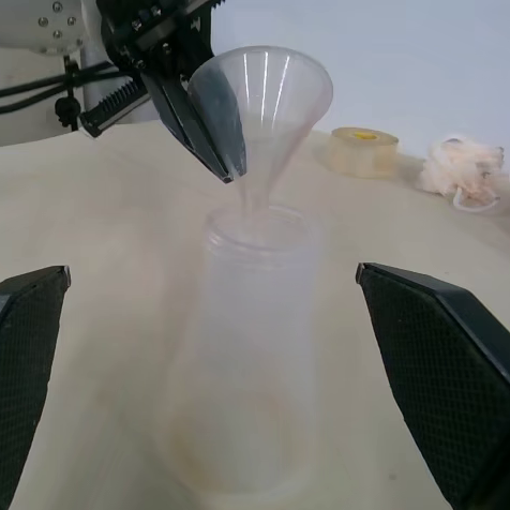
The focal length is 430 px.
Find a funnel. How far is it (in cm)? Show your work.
Location: (282, 90)
Edge pixels: (215, 144), (331, 86)
Size in the image = √((331 − 215)² + (144 − 86)²) = 130 px
Real size ≈ 5.5 cm
Depth = focal length × real size / size in the image = 430 × 5.5 / 130 = 18.2 cm
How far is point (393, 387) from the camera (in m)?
0.086
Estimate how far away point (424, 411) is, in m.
0.074
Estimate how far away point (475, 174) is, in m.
0.538
